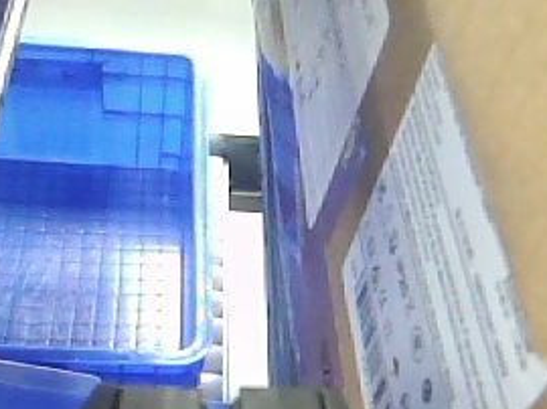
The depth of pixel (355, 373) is 0.224 m.
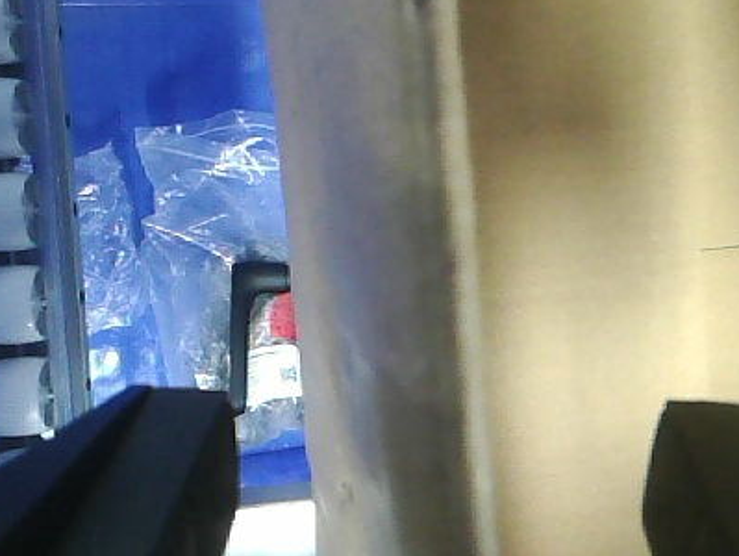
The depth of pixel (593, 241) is 0.315 m.
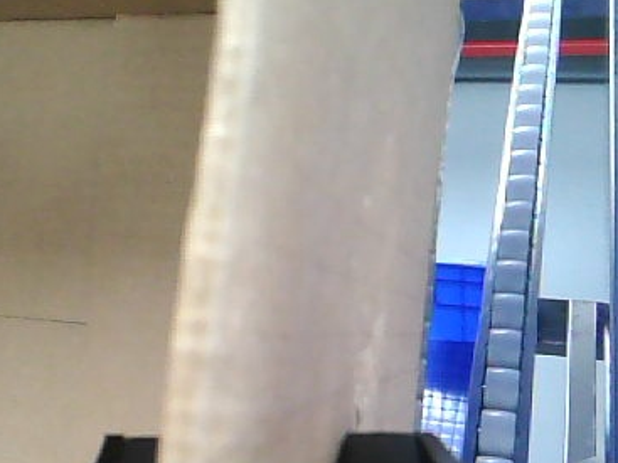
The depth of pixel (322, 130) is 0.088 m.
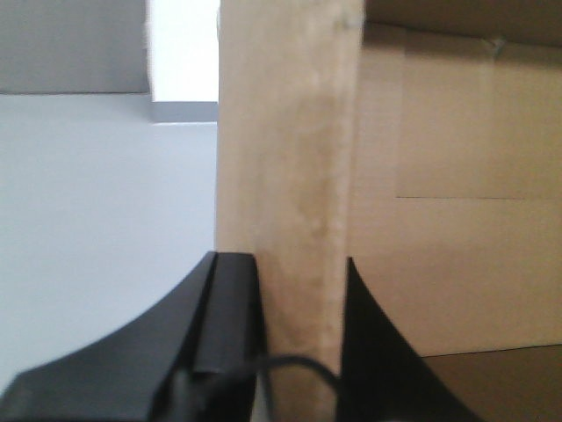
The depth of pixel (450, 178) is 0.352 m.
